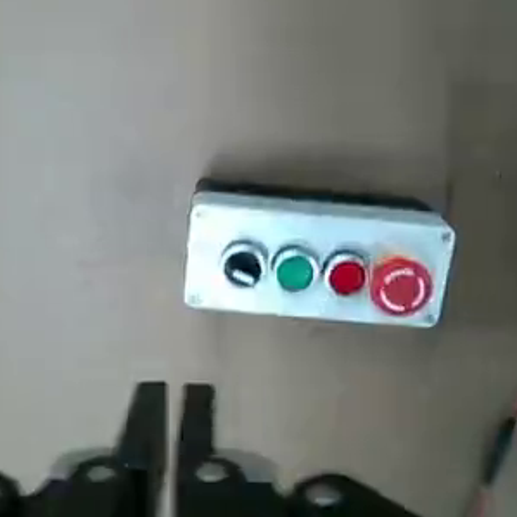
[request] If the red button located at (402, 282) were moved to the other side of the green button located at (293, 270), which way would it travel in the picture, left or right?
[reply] left
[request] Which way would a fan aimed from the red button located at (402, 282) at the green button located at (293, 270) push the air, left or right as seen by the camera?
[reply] left
